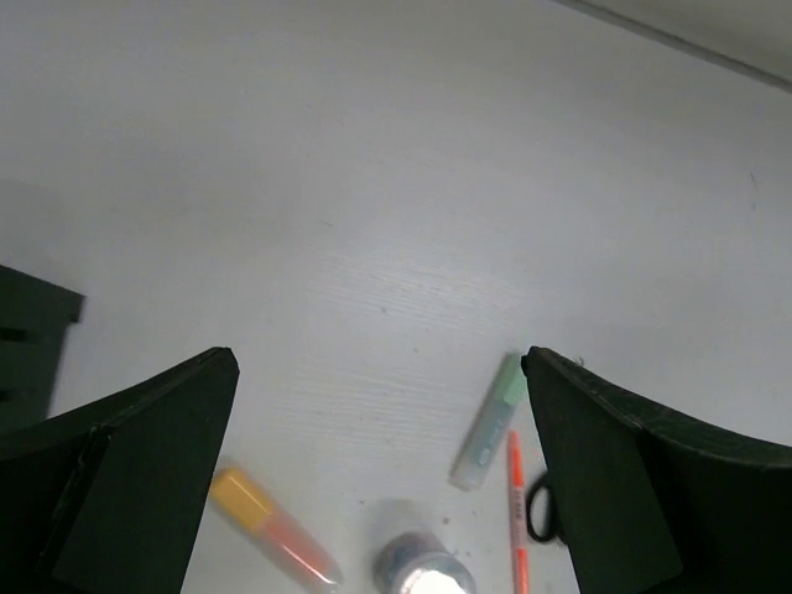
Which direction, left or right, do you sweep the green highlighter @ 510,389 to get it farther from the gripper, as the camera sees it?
right
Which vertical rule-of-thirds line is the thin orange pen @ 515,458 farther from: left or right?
left
